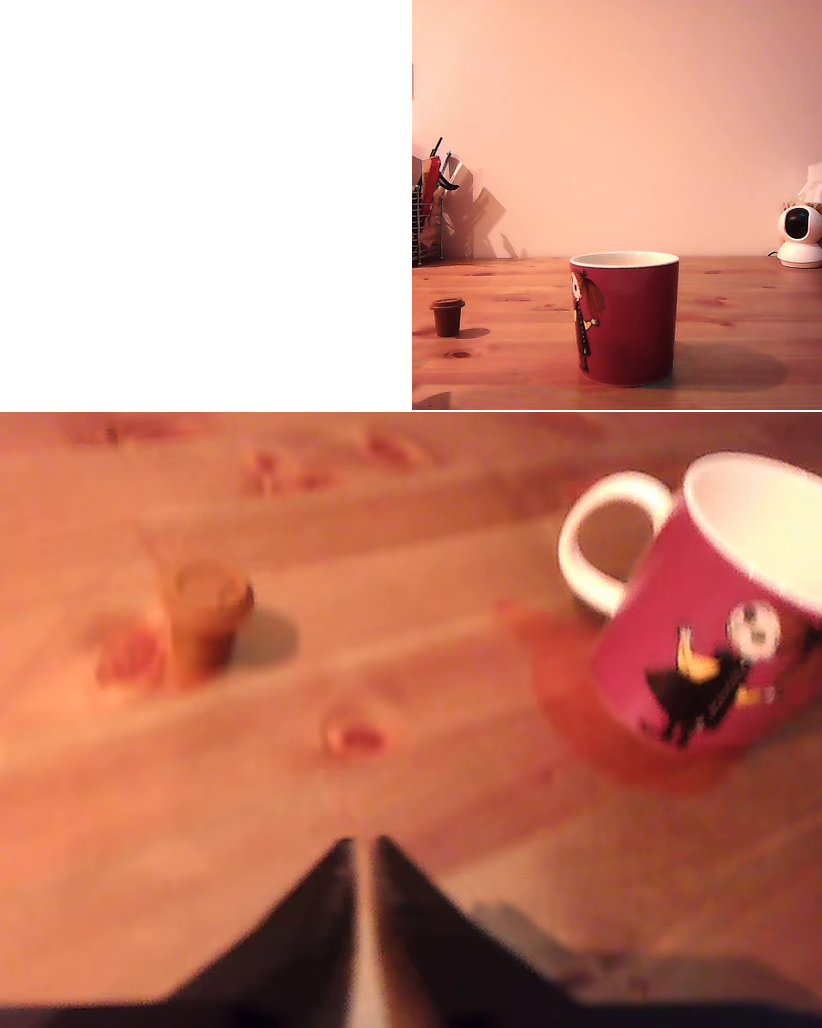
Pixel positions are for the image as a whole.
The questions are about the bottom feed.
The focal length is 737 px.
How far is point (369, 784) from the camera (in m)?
0.245
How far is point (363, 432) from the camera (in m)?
0.383
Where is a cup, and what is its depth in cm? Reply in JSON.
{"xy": [721, 608], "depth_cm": 23.3}
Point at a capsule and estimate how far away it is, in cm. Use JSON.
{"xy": [205, 617], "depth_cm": 23.4}
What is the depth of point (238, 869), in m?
0.215
